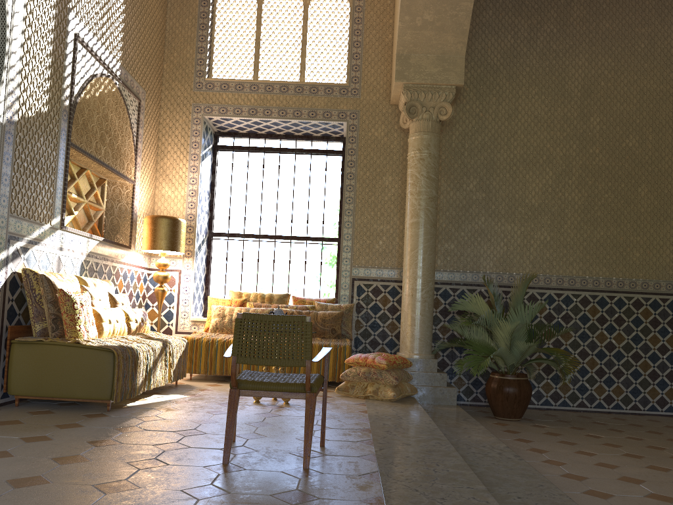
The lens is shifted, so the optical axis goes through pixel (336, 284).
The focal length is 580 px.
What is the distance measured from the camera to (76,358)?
6530 mm

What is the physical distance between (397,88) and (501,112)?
2.22m

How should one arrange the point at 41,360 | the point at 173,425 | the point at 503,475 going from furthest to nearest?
the point at 41,360
the point at 173,425
the point at 503,475

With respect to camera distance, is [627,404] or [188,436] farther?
[627,404]

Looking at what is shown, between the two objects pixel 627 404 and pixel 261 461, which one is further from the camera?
pixel 627 404

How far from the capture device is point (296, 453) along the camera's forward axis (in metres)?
5.08

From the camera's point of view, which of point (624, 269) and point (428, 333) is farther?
point (624, 269)

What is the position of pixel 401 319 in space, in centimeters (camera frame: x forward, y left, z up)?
(1042, -116, -62)

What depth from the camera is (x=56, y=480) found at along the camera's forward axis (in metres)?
3.99

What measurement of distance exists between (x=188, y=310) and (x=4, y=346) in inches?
184

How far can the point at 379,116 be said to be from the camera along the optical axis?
11304 mm

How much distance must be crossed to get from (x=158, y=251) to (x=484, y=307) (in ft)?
19.6

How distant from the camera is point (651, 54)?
1125 centimetres

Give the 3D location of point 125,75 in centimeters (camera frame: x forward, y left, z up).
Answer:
(962, 349, 347)

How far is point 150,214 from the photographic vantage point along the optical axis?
438 inches

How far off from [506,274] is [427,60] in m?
4.18

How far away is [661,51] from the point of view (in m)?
11.2

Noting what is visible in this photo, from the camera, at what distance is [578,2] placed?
1133cm

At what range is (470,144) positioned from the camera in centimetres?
1124

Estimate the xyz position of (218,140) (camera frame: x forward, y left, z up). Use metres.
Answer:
(12.38, 2.51, 3.08)

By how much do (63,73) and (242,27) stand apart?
5.10 metres

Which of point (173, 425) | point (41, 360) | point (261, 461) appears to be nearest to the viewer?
point (261, 461)

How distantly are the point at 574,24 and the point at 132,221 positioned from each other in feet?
30.1
